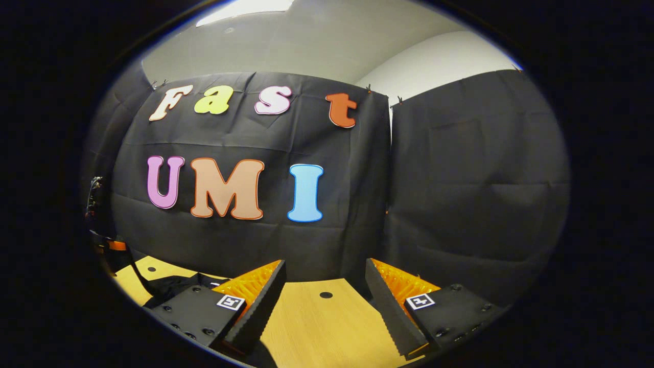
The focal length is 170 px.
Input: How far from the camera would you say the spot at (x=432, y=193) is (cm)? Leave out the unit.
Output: 72.5
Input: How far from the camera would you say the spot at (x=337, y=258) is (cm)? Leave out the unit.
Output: 78.7
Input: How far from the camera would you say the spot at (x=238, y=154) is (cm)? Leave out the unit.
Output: 67.9
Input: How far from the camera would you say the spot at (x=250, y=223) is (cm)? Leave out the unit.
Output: 69.0
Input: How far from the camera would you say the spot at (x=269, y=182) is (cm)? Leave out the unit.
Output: 72.5
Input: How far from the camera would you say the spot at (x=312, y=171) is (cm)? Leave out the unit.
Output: 78.8
